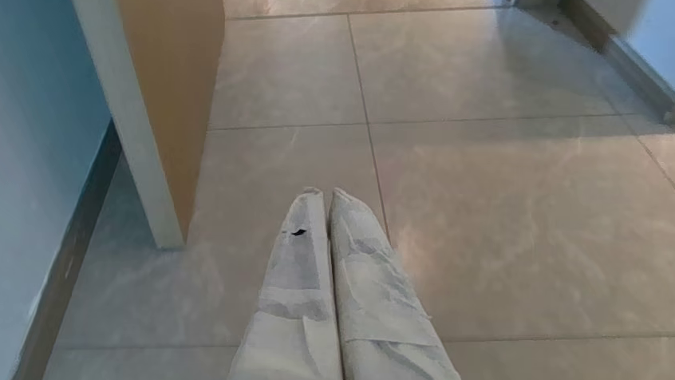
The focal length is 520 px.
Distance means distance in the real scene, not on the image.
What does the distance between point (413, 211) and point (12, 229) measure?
0.740m

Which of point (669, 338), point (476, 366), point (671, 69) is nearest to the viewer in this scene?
point (476, 366)

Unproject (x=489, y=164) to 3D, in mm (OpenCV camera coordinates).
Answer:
(333, -54, 1213)

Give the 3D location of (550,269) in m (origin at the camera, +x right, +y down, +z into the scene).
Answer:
(0.386, 0.148, 0.992)

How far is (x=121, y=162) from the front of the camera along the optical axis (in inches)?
46.36

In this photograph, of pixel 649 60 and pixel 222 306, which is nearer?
pixel 222 306

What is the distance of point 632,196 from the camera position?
114.8cm

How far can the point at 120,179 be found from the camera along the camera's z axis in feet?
3.716

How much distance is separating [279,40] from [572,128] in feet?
2.838

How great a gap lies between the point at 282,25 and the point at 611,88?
96.0cm

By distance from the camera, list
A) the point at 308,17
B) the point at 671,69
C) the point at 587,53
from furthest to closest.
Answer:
the point at 308,17, the point at 587,53, the point at 671,69

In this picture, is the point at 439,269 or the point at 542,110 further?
the point at 542,110

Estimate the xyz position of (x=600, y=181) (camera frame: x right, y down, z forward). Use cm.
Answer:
(55.4, -1.4, 118.0)

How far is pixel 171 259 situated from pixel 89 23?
46.5 centimetres

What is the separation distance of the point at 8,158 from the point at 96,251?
0.286 metres

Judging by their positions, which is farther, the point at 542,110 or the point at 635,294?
the point at 542,110

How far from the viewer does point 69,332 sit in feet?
2.736

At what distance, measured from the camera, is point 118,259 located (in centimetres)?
95.9

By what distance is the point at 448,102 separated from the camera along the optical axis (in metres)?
1.397

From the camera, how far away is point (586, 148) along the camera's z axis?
1265 mm

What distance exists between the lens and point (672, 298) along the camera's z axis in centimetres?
95.3

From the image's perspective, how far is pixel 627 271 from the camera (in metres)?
0.995

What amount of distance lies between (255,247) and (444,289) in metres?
0.360
